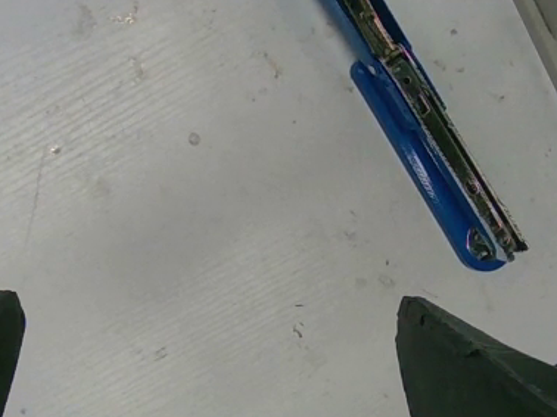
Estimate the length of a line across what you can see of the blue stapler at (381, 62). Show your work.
True size ≈ 3.6 cm
Edges: (354, 79), (410, 46)
Apparent size = √((410 - 354)² + (79 - 46)²) = 65 px
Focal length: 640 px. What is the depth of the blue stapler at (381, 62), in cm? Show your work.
Depth = focal length × true size / apparent size = 640 × 3.6 / 65 = 35.4 cm
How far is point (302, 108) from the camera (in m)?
0.371
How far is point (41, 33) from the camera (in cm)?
34.6
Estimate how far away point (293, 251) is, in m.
0.382
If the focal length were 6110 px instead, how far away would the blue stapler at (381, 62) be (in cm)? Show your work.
Depth = focal length × true size / apparent size = 6110 × 3.6 / 65 = 338.4 cm
